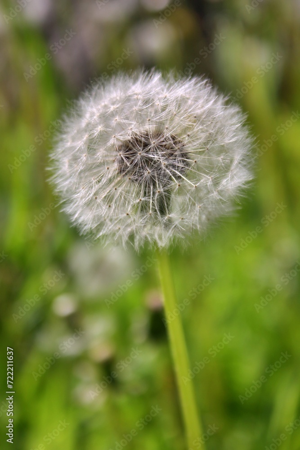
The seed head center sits 149 mm from the camera.
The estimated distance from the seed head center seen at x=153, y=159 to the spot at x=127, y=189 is 9 mm.
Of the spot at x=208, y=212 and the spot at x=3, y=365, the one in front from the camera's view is the spot at x=208, y=212.
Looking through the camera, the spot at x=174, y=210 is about 151 mm away.
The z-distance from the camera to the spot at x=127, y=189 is 150 mm.
